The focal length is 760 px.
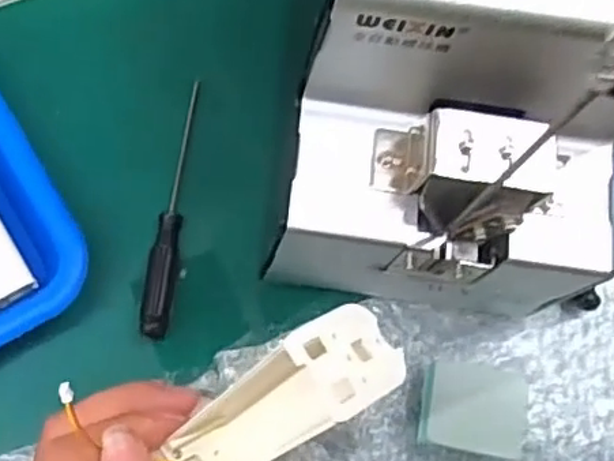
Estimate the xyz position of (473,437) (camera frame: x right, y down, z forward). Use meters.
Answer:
(0.069, 0.090, 0.339)

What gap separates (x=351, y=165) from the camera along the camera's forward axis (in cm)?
30.2

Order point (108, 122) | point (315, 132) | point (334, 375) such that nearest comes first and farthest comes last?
point (334, 375) → point (315, 132) → point (108, 122)

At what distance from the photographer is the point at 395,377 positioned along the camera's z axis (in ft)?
0.70

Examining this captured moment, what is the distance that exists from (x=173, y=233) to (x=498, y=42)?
158 millimetres

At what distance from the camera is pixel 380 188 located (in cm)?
30.1

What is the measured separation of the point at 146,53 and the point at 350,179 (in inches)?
6.01

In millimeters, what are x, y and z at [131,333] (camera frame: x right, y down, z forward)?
(-83, 49, 348)

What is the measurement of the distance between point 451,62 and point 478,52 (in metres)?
0.01

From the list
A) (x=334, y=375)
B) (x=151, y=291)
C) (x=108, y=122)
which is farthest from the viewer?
(x=108, y=122)

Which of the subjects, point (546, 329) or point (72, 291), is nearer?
point (72, 291)

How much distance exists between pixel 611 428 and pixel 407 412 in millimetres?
92

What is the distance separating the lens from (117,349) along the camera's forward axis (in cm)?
34.5

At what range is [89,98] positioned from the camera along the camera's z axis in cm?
37.7

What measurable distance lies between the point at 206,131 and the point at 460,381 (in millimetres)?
170

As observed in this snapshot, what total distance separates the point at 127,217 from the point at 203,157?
5.0 centimetres

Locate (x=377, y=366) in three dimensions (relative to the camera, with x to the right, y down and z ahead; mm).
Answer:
(18, 37, 212)

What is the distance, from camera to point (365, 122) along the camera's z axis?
1.010 ft

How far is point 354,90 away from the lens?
30.9 cm

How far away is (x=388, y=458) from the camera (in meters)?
0.34

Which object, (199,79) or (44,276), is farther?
(199,79)

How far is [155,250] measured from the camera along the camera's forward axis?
1.146ft
